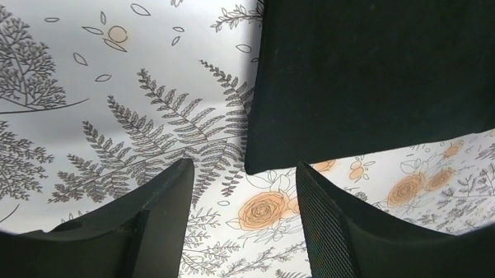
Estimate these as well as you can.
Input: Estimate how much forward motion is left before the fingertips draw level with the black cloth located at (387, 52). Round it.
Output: 0.07 meters forward.
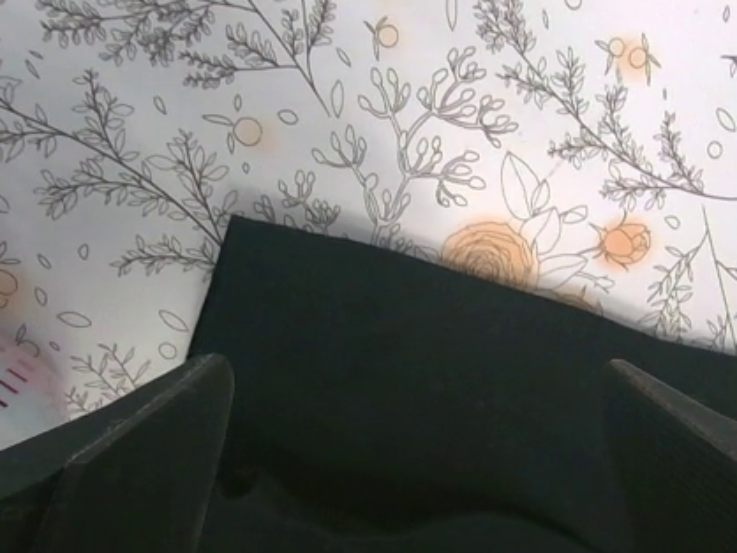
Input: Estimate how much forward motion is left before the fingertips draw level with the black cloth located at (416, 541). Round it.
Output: 0.02 meters forward.
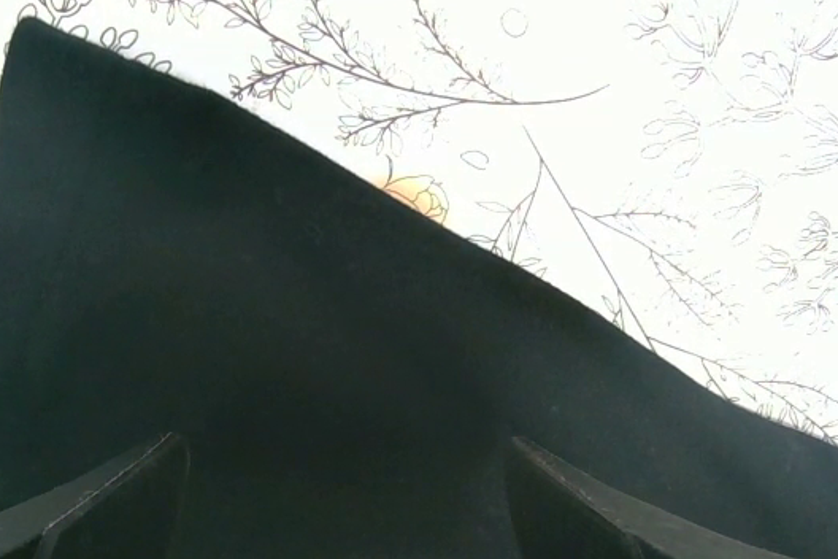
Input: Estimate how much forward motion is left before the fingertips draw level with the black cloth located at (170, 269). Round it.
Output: 0.04 meters forward.
